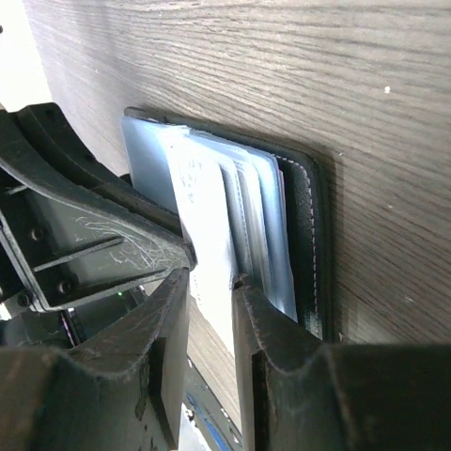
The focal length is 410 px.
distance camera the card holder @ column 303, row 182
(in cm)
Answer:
11.0
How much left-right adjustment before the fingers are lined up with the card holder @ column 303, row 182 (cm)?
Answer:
2.6 to the right
